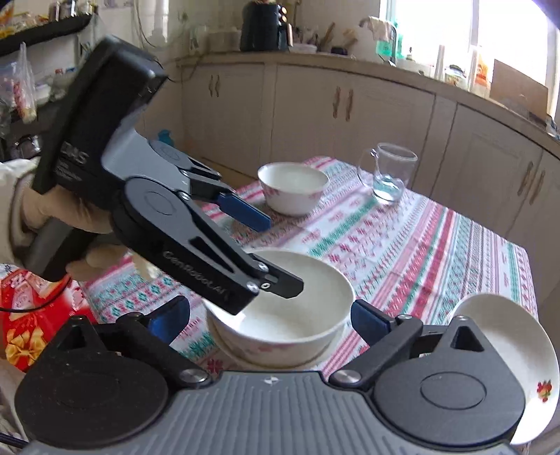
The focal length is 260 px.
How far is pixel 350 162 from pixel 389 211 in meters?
0.72

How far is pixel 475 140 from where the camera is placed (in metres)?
0.67

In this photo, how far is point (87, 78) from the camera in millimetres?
68

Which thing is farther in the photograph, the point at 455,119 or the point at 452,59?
the point at 452,59

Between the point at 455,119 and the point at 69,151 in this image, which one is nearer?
the point at 69,151

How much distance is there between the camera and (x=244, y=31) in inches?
41.61

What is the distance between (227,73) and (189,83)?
1.313 feet

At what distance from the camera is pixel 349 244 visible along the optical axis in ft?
1.15

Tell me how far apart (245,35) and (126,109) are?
1.42 meters

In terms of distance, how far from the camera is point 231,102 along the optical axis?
1347 mm

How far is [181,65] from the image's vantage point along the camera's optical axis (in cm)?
141.1

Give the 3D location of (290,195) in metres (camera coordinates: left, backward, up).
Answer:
(-0.027, -0.354, 0.062)

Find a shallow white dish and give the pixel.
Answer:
[231,343]

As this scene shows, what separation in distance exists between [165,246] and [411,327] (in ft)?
0.33

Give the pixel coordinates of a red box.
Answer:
(25, 326)

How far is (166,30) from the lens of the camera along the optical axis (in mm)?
1198

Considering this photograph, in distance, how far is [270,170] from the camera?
420 mm

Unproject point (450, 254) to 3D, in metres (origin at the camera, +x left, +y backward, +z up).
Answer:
(-0.284, -0.343, -0.023)

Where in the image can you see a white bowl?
[308, 308]

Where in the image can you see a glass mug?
[389, 172]

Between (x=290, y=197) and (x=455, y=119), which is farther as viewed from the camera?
(x=455, y=119)
